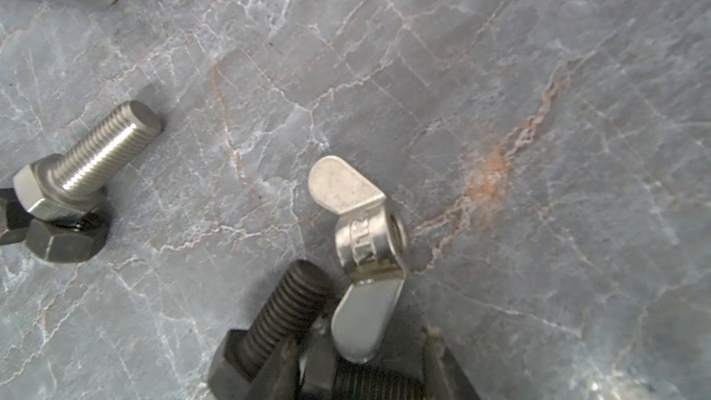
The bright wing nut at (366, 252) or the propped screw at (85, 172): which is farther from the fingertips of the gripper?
the propped screw
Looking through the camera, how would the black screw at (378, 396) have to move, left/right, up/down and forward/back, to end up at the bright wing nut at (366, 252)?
0.3 centimetres left, then 3.8 centimetres up, then 0.3 centimetres back
